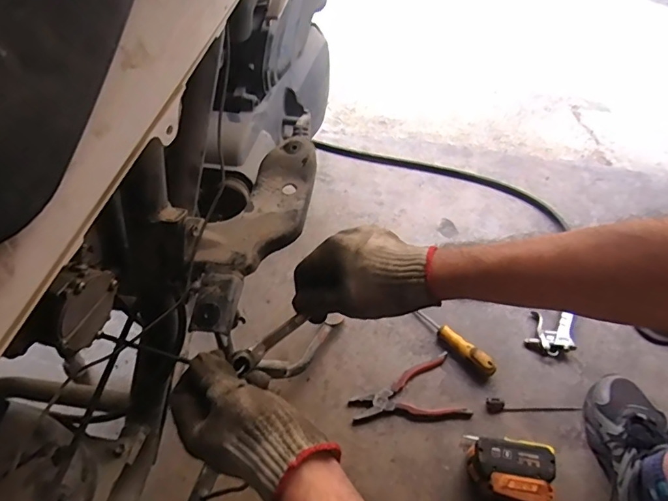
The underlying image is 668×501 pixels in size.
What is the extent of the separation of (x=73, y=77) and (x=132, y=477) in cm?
44.9

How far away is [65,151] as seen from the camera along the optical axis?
0.23 meters

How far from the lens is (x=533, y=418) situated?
758mm

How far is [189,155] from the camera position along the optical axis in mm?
440

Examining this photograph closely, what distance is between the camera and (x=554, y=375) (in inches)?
31.95

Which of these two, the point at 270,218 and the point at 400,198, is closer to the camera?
the point at 270,218

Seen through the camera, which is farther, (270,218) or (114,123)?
(270,218)

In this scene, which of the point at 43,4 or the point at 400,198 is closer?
the point at 43,4

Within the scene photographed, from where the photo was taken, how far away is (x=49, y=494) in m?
0.39

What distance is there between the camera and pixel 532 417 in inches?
29.88

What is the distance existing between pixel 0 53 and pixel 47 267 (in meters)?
0.11

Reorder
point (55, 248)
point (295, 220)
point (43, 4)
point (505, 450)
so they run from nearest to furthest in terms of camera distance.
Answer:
point (43, 4), point (55, 248), point (295, 220), point (505, 450)

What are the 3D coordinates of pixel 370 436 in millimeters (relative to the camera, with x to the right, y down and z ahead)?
(60, 304, 750)

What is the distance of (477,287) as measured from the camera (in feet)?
1.21

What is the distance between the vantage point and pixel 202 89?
16.67 inches

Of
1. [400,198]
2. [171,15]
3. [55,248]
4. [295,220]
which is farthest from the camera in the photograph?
[400,198]

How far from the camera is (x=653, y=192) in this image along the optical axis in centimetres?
111.1

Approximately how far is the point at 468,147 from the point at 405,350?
63.9 centimetres

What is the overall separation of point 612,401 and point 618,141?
1053mm

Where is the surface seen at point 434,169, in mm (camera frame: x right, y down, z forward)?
(255, -205, 1164)

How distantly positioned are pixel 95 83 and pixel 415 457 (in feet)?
2.25

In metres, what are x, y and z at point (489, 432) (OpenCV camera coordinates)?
(0.254, 0.297, 0.752)

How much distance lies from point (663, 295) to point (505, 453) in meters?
0.42
